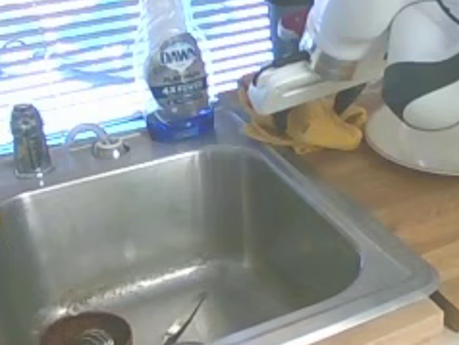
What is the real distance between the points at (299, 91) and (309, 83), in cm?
1.5
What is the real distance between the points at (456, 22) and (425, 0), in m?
0.040
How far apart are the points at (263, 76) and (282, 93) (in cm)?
4.1
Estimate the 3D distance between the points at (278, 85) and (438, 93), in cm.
21.1
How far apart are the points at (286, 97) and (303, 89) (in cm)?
2.3
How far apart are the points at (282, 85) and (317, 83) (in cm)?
5.6
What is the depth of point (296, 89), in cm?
91.0
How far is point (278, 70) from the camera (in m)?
0.875
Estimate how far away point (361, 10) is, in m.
0.765
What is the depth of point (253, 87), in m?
0.903
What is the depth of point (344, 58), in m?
0.841
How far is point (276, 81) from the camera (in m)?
0.871
